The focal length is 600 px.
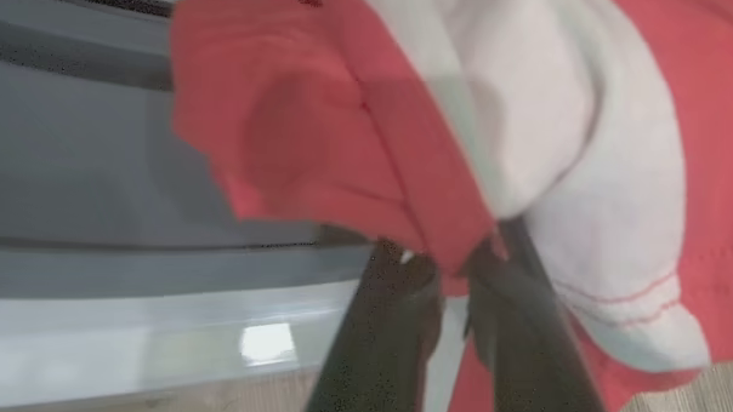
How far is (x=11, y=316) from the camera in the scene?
222 millimetres

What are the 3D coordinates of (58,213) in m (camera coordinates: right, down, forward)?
(-0.076, 0.001, 0.165)

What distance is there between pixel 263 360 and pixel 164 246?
0.106m

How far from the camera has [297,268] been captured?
0.195 meters

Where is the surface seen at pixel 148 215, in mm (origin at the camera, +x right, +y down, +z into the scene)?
(-59, 2, 178)

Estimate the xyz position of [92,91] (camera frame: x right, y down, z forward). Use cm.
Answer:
(-7.7, -3.3, 18.1)

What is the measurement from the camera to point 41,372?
24.4cm

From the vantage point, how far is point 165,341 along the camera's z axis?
10.16 inches

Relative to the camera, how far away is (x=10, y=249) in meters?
0.156

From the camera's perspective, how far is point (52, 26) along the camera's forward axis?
184mm

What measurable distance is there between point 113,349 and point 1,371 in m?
0.035

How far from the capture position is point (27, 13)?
0.180m

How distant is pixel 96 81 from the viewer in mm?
183

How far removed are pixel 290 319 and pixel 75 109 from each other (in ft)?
0.407

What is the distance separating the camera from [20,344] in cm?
23.3
